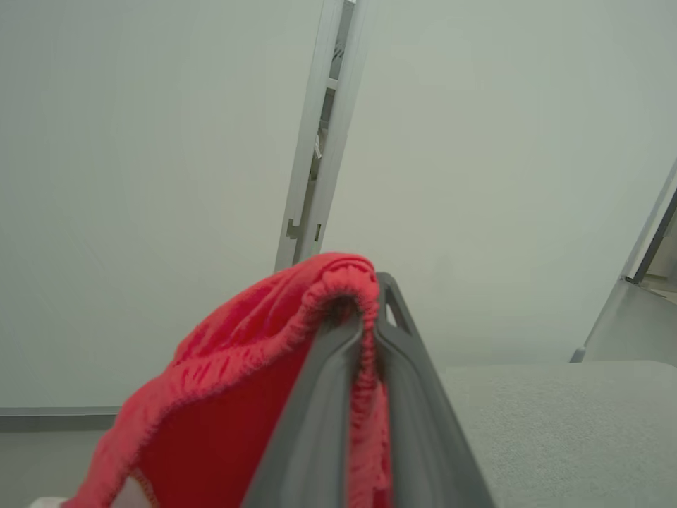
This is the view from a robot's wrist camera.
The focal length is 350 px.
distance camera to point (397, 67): 56 cm
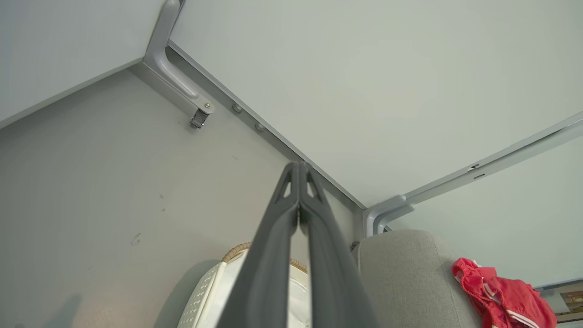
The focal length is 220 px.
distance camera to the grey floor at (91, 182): 41 cm
